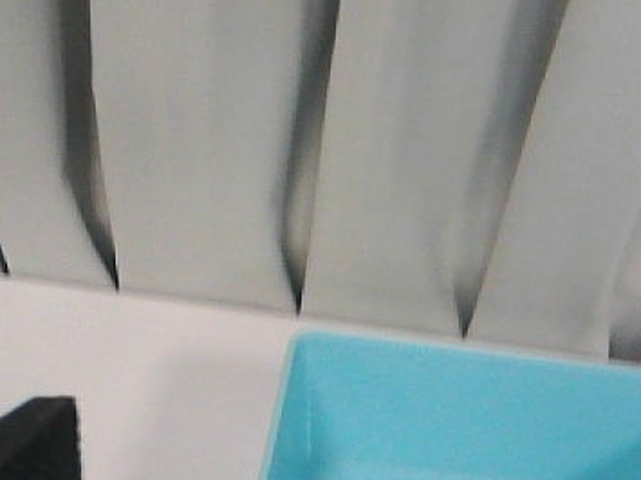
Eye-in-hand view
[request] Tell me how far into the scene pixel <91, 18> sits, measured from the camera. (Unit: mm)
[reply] 480 millimetres
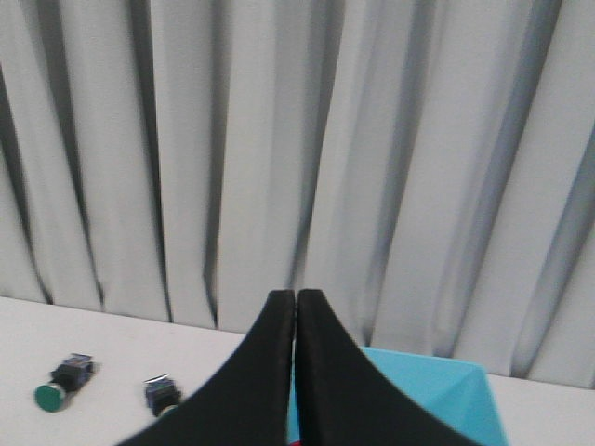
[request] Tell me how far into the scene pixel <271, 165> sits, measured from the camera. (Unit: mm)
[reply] 589 millimetres
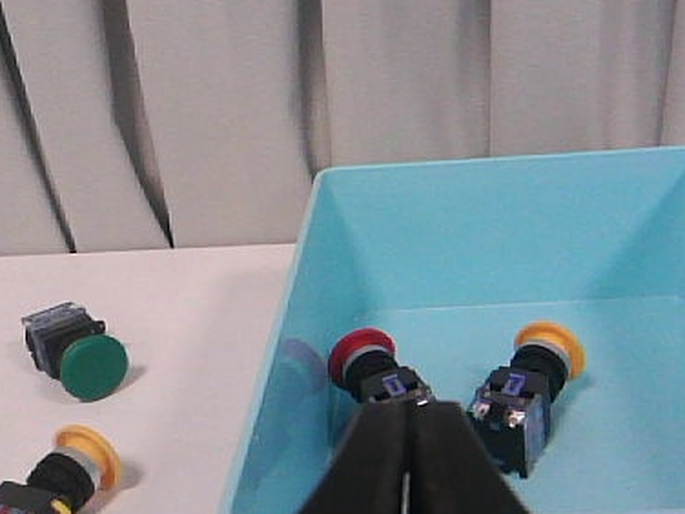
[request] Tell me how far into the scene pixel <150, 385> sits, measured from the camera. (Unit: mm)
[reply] 543 millimetres
